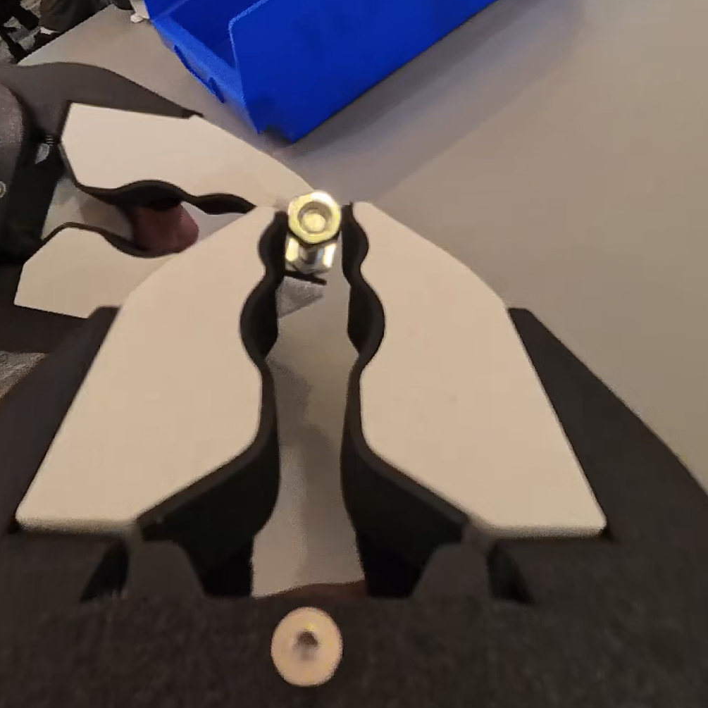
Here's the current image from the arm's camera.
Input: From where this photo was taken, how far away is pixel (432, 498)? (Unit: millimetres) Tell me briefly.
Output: Somewhere near 70 mm.
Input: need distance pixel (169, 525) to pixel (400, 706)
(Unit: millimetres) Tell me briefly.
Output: Straight line: 30 mm.
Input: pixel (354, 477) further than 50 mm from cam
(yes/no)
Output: Yes.
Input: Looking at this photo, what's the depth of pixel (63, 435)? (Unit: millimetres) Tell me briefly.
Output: That's 73 mm.
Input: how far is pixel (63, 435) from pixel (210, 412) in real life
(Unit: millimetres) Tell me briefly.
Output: Just about 19 mm.
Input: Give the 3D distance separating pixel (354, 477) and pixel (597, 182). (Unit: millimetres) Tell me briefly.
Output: It comes to 263 mm.
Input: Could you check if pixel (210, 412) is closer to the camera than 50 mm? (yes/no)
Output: No.
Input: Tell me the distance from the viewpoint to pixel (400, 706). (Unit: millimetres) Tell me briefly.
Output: Maybe 52 mm.
